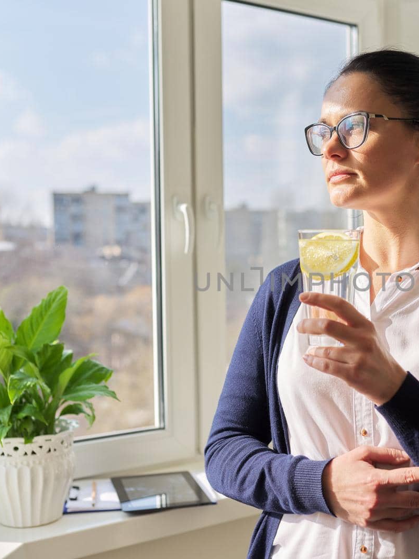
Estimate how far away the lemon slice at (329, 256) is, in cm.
109.1
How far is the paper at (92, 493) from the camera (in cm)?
190.5
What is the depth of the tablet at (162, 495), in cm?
192.9
